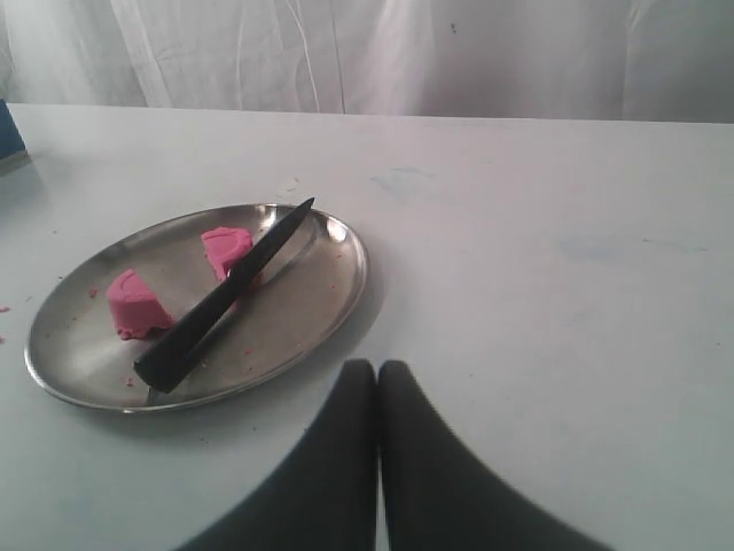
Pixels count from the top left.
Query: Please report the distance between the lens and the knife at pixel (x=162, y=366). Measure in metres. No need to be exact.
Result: about 0.35 metres
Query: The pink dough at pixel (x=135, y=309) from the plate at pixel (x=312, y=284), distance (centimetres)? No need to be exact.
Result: about 13 centimetres
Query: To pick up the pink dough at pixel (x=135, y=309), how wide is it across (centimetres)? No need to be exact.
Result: about 3 centimetres
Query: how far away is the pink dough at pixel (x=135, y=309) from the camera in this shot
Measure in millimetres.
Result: about 409 millimetres
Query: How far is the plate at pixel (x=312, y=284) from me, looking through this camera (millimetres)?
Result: about 439 millimetres
